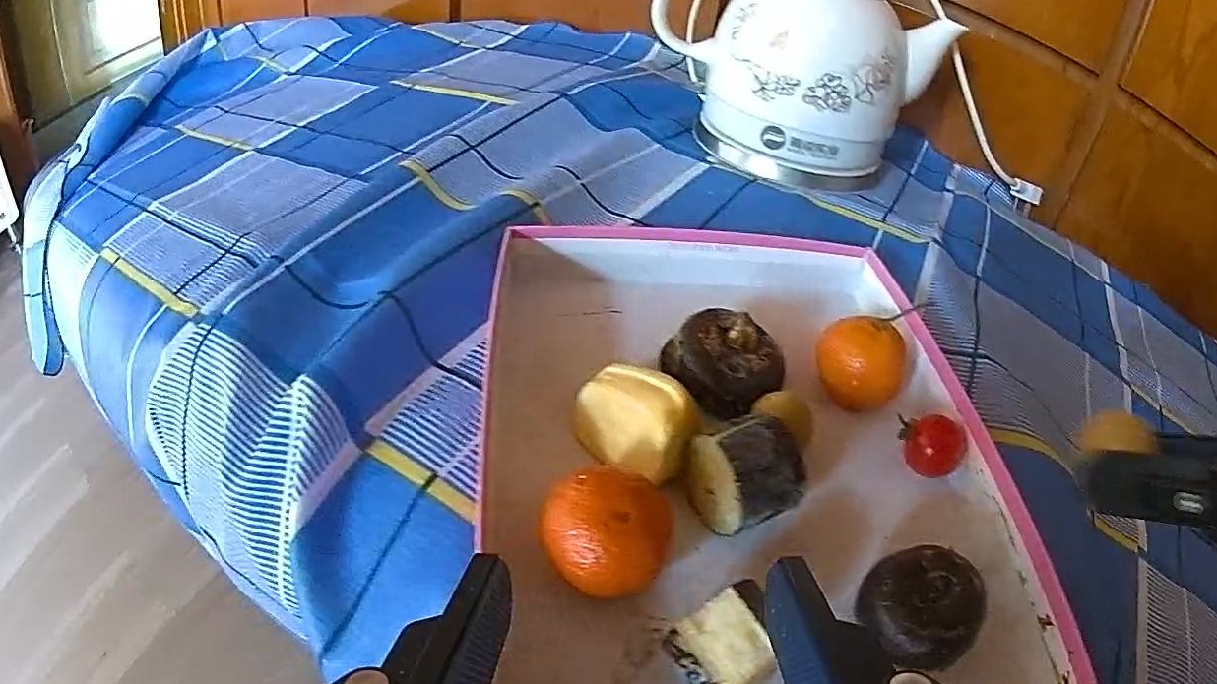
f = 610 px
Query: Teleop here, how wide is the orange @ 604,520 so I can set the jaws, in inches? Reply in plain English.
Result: The width of the orange @ 604,520 is 1.5in.
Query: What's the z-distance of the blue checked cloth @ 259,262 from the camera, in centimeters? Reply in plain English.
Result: From where the picture was taken, the blue checked cloth @ 259,262 is about 28.0cm away.
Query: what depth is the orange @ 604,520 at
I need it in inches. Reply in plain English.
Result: The depth of the orange @ 604,520 is 6.4in.
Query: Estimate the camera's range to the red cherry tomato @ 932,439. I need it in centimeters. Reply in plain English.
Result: The distance between the lens and the red cherry tomato @ 932,439 is 21.9cm.
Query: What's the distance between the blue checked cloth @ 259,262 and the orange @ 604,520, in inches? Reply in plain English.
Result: The actual distance between the blue checked cloth @ 259,262 and the orange @ 604,520 is close to 10.0in.
